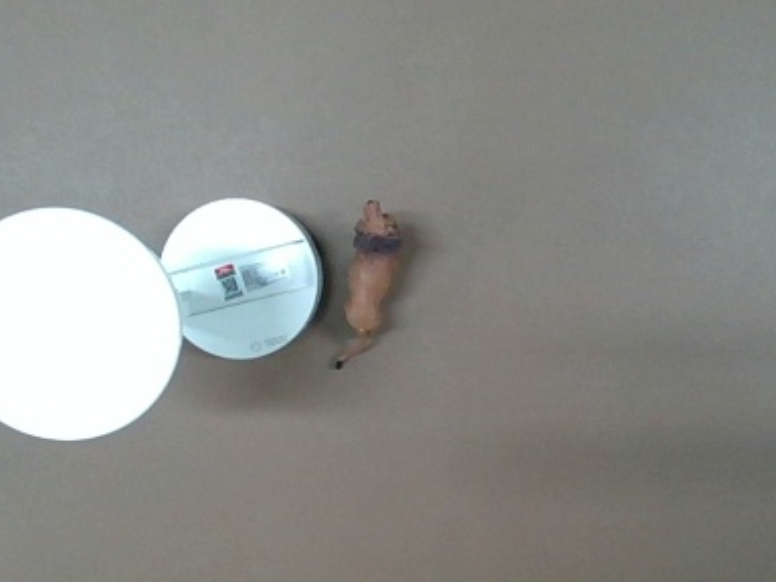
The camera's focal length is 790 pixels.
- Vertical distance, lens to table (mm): 608
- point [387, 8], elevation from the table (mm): 0
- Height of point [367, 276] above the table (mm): 61
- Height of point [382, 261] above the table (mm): 63
